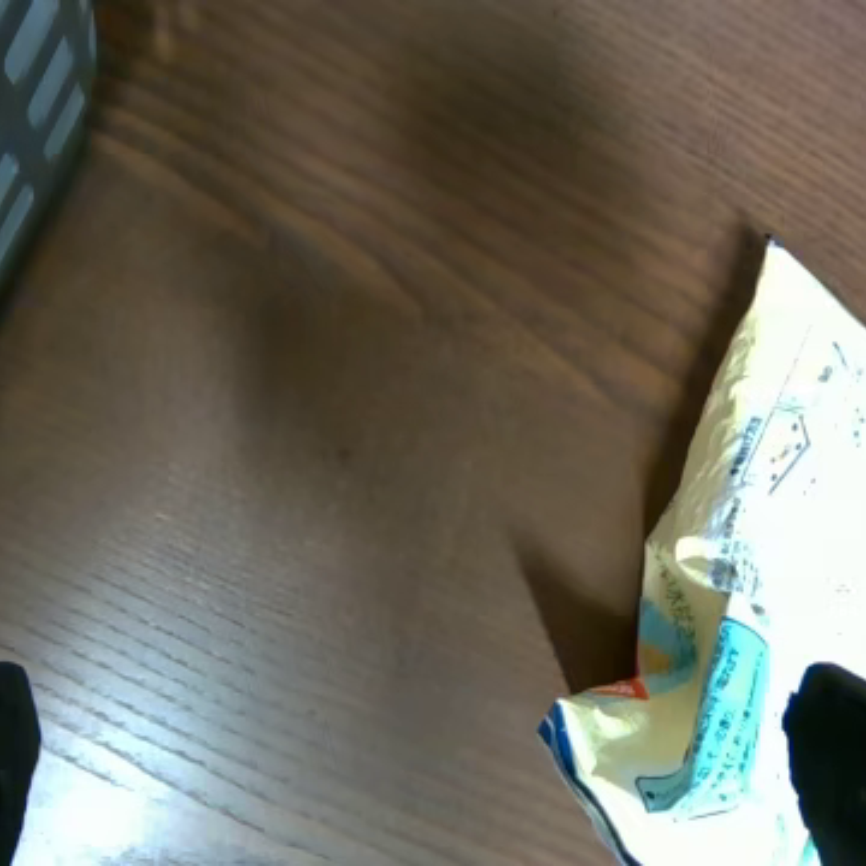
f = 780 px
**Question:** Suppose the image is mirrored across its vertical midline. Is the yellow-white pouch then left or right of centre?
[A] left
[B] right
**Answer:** A

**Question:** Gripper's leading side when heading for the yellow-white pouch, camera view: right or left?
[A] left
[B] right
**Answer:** B

